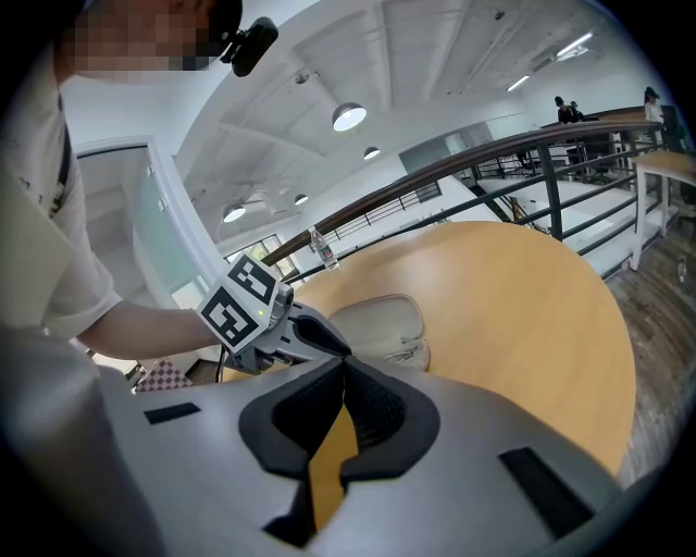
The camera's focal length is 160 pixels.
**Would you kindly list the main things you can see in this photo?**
I can see a wooden-topped table, an open light-coloured case, a clear bottle, gripper jaws, a device with black-and-white square markers, a railing, ceiling lamps and some people.

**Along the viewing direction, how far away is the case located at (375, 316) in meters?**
Approx. 0.26 metres

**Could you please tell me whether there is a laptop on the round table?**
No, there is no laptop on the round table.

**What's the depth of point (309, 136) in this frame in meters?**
Approx. 3.54 metres

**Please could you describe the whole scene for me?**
This is a wide fisheye view of a bright indoor space with white walls and hanging ceiling lamps, seen from just behind a pair of dark gripper jaws. A person in a light top stands at the left beside a curved wooden-topped table, with a second gripper carrying black-and-white markers near an open, light-coloured case. Beyond the table, a railing borders an open area, and a few other people are visible in the background.

